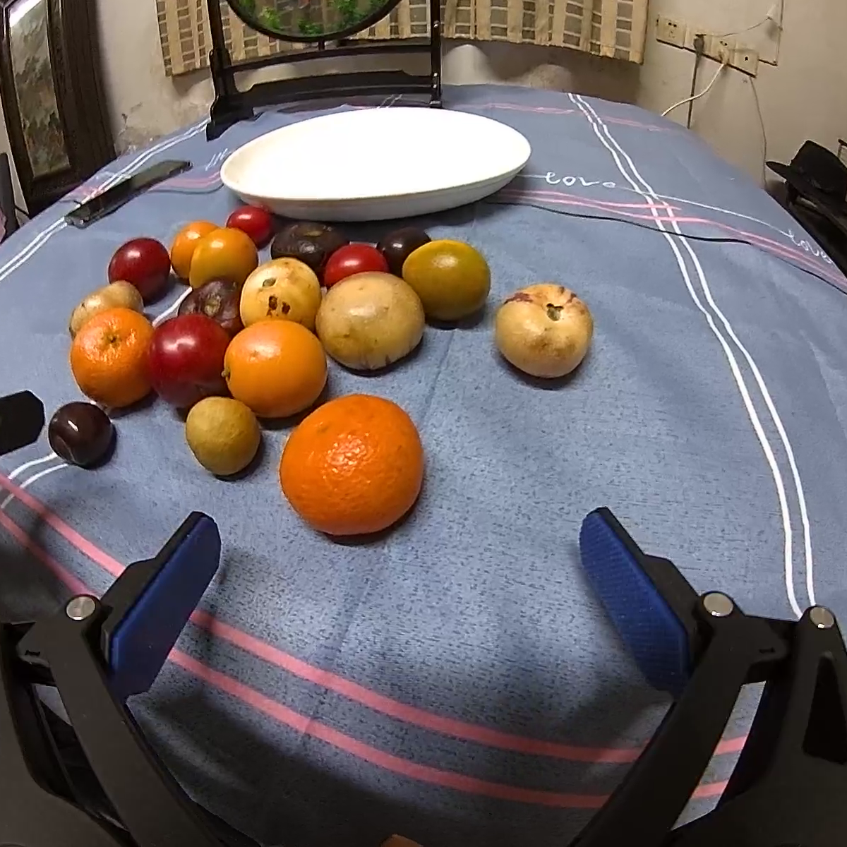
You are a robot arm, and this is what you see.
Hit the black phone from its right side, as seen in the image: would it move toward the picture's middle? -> no
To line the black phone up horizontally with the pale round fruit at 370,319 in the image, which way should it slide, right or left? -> right
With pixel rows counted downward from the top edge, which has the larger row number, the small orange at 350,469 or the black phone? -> the small orange
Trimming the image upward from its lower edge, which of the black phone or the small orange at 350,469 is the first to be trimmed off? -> the small orange
